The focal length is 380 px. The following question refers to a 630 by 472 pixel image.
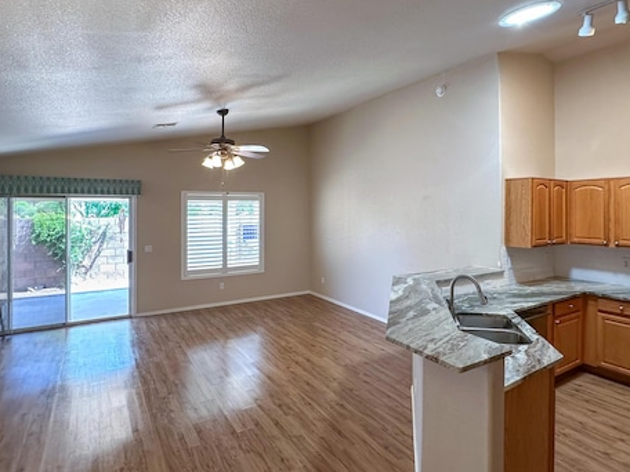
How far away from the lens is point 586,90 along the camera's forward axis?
424 centimetres

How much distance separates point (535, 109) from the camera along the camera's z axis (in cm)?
434

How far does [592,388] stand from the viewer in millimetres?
3502

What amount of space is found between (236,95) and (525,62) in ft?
10.7

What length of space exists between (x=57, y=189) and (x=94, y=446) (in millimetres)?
4425

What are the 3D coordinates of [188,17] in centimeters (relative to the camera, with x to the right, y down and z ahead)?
(-68, -118, 212)

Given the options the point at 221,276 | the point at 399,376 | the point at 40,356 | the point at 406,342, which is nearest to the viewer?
the point at 406,342

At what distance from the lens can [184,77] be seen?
312 centimetres

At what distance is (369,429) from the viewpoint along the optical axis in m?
2.98

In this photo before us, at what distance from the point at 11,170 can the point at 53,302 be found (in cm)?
208

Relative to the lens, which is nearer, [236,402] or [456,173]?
[236,402]

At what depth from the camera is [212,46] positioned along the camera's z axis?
2.59 meters

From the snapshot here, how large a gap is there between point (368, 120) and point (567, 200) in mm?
3242

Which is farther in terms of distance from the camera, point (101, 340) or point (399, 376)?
point (101, 340)

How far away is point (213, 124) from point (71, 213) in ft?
8.89

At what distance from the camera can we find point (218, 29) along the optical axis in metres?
2.37

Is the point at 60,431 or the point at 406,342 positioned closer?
the point at 406,342

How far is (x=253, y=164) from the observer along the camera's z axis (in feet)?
25.1

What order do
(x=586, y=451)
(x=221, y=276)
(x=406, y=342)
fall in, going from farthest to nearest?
(x=221, y=276), (x=586, y=451), (x=406, y=342)

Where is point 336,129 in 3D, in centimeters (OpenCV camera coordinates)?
(43, -201, 718)

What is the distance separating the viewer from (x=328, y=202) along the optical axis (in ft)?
24.8

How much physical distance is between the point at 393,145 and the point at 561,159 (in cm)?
224

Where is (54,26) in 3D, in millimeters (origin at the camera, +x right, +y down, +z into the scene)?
(-1234, -996, 1902)
